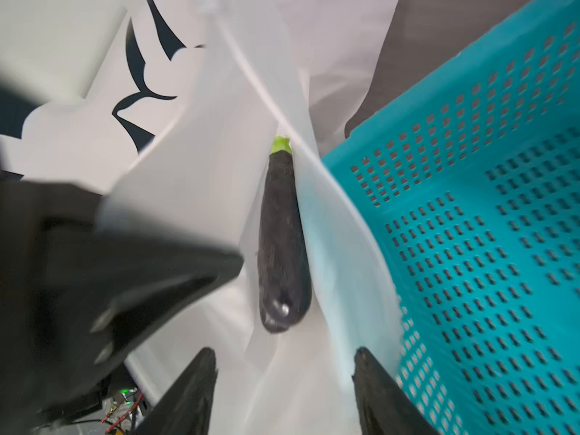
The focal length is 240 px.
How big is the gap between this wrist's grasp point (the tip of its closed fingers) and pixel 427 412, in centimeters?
14.4

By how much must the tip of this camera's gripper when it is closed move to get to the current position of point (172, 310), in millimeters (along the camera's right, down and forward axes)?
(-53, -13, 14)

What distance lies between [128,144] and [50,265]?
0.53 metres

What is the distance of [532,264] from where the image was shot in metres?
0.20

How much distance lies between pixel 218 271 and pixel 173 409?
2.31 inches

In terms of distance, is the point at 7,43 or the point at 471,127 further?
the point at 7,43

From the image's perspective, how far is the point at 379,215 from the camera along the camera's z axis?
26.4 centimetres

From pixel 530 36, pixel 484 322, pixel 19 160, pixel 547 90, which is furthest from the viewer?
pixel 19 160

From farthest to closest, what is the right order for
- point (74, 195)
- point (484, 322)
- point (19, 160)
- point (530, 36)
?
1. point (19, 160)
2. point (484, 322)
3. point (530, 36)
4. point (74, 195)

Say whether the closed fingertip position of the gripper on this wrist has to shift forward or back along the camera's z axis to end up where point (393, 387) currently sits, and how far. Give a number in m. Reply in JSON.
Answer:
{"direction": "back", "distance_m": 0.025}

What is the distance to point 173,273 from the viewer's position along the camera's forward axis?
0.10 meters

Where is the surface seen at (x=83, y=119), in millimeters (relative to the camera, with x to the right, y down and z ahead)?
(-373, -164, 439)

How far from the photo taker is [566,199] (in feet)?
0.66

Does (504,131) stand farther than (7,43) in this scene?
No

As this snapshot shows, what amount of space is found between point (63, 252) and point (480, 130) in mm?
273

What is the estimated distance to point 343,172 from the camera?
20.0 cm

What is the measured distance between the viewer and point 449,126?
7.58 inches

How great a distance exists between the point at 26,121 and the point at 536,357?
69.6cm

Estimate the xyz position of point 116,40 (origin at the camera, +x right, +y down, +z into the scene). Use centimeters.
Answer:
(-29.7, -28.3, 41.9)

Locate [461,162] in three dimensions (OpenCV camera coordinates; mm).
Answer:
(162, -48, 230)

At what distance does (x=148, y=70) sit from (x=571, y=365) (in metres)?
0.67

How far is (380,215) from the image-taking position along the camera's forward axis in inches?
10.41

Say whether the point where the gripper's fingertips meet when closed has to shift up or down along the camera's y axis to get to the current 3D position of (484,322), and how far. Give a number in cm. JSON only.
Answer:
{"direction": "down", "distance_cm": 3.4}

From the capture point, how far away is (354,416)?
150 mm

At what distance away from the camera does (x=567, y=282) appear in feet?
0.63

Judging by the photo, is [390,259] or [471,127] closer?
[471,127]

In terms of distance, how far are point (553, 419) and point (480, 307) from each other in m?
0.08
